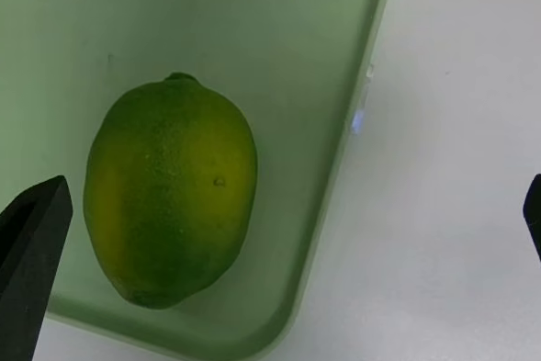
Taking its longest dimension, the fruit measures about 8 cm.
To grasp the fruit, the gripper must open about 6 cm.
